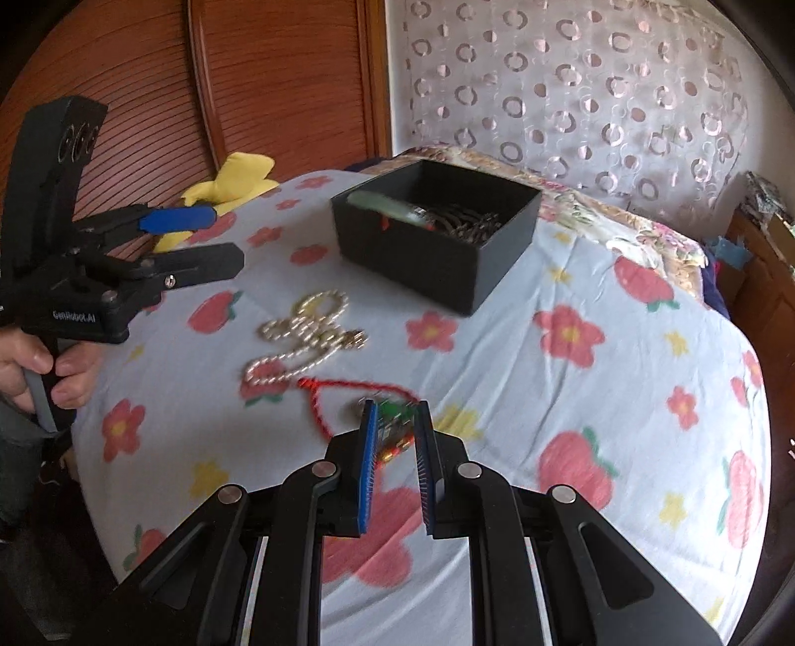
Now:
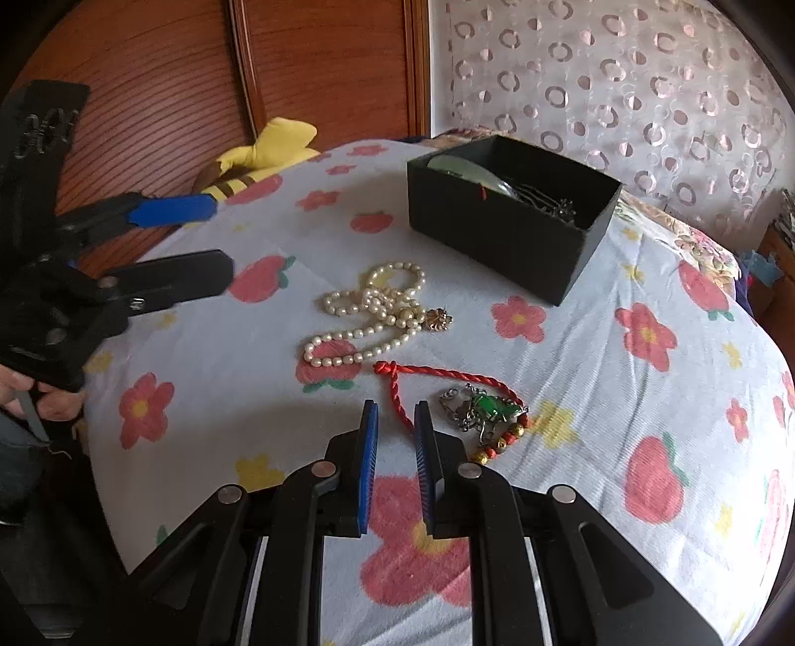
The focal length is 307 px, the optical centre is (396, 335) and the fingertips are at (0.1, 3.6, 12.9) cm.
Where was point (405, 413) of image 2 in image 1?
[322, 422]
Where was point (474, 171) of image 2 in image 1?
[381, 203]
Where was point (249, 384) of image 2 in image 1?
[203, 403]
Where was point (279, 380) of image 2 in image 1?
[226, 398]
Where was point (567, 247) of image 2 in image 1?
[466, 263]
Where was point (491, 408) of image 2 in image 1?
[395, 413]
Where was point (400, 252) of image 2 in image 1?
[330, 281]
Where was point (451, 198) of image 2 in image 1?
[363, 229]
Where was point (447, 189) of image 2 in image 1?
[359, 221]
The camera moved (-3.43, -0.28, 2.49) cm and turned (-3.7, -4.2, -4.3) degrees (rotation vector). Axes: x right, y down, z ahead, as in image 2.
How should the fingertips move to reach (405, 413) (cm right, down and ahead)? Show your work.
Same point in image 1: (322, 422)
Lens distortion: small
Without the rotation = (322, 422) rotated by (3.7, 4.2, 4.3) degrees = (341, 395)
Parallax in x = 341 − 405 = -64 px
Pixels from centre = 341 − 396 = -55 px
Depth = (focal length × move right − pixels from centre × move ahead) ÷ parallax = (307 × (-3.43) − (-55) × 2.49) ÷ (-64) = (-1053.01 − (-136.95)) ÷ (-64) = -916.06 ÷ (-64) = 14.3 cm
Right of the camera = (x − centre x) × depth ÷ focal length = (405 − 396) × 14.3 ÷ 307 = 0.4 cm
Down from the camera = (y − centre y) × depth ÷ focal length = (413 − 335) × 14.3 ÷ 307 = 3.6 cm
Offset = (right, down, depth) − fingertips = (0.4, 3.6, 14.3) − (0.1, 3.6, 12.9) = (0.3, 0.0, 1.4) cm
If I closed now, would that point be between the fingertips? maybe
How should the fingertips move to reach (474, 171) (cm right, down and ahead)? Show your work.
Same point in image 1: (381, 203)
Lens distortion: too large to triangulate
Estimated depth ≈ 15.6 cm
Right of the camera ≈ 4.5 cm
Down from the camera ≈ -9.5 cm
Offset = (right, down, depth) − fingertips = (4.5, -9.5, 15.6) − (0.1, 3.6, 12.9) = (4.4, -13.1, 2.7) cm
If I closed now, would that point be between the fingertips? no
